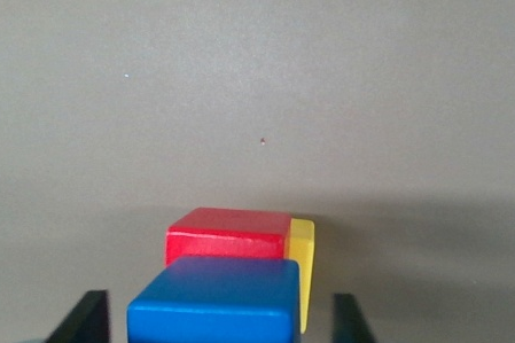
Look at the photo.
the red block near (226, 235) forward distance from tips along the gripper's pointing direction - 1.2 centimetres
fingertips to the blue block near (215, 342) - 3.9 centimetres
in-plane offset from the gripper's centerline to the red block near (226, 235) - 0.0 centimetres to the right and 2.5 centimetres up
